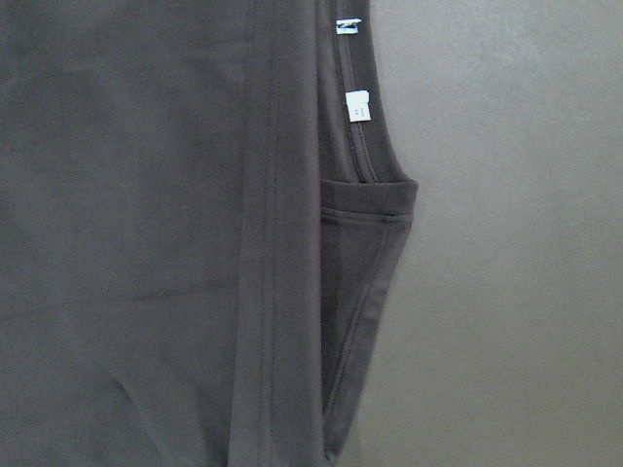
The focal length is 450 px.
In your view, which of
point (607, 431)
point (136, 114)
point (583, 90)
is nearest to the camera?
point (607, 431)

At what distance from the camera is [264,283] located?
0.254 metres

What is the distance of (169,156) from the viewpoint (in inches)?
11.17

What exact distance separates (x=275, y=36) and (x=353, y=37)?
5.0 cm

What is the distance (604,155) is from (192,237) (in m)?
0.232

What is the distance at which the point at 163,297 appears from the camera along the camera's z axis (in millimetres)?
264

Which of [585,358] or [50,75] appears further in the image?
[50,75]

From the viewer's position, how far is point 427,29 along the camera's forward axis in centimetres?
27.0

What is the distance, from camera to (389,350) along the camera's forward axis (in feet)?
0.777

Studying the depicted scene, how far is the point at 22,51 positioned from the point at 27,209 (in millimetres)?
121

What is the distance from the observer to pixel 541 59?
254 mm

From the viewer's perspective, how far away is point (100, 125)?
0.299m

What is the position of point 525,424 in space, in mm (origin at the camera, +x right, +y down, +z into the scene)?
(103, 94, 219)

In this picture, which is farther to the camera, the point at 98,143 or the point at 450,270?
the point at 98,143

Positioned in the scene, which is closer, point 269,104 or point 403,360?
point 403,360

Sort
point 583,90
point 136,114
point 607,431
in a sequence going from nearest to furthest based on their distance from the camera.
point 607,431 < point 583,90 < point 136,114

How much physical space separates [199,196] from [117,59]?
0.120 meters

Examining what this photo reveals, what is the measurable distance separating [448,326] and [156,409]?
16.6cm

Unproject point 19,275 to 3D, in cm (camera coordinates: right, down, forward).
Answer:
(-18.8, 2.8, 28.8)

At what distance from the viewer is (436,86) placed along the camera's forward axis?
0.262 metres

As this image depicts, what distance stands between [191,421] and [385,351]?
11.3cm

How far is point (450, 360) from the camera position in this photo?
0.231 meters

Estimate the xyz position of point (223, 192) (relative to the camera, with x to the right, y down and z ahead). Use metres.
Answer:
(-0.054, -0.024, 0.271)
